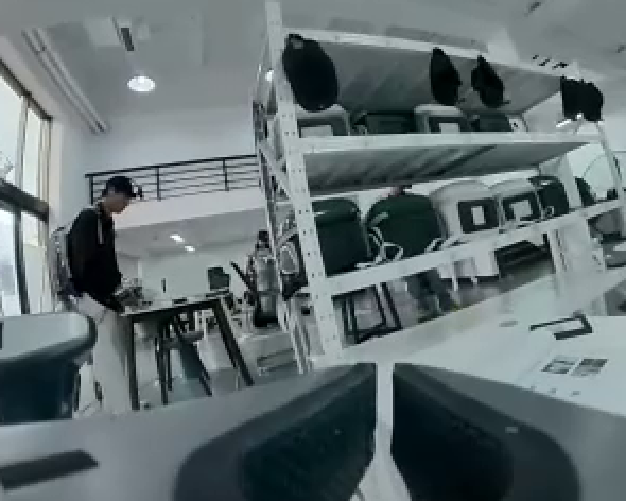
what is distance of pixel (487, 223) to the camera
A) 2.31 m
B) 1.27 m
C) 0.69 m
Answer: B
distance camera the book at (574, 368)
A) 0.46 m
B) 0.27 m
Answer: A
Which is nearer to the camera, would you say: pixel (344, 102) or pixel (523, 47)?
A) pixel (344, 102)
B) pixel (523, 47)
Answer: A
i need the depth for pixel (115, 344)
A) 3.72 m
B) 7.05 m
C) 1.96 m
Answer: C
